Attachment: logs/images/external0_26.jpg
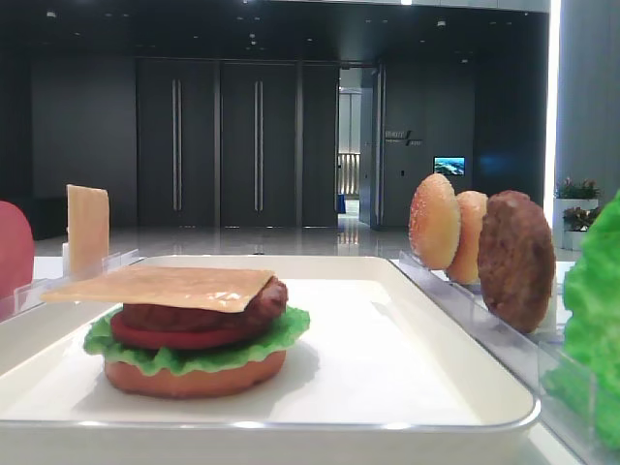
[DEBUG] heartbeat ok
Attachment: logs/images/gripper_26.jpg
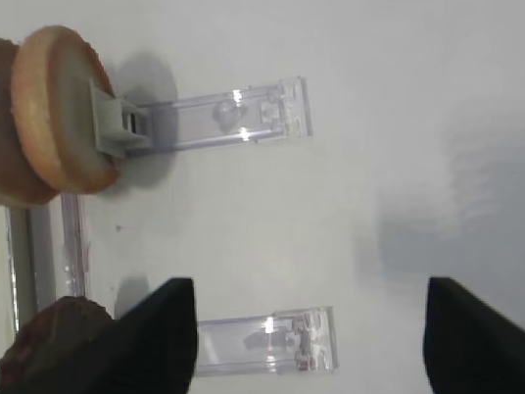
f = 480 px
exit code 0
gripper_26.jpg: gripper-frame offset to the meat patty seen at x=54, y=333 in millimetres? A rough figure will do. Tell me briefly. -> Travel 134mm left, 86mm down and 109mm forward.
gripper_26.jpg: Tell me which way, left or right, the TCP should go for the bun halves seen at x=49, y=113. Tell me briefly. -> Going by the photo, left.
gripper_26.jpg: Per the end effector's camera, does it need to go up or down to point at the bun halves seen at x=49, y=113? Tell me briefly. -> Go up to aim at the bun halves seen at x=49, y=113.
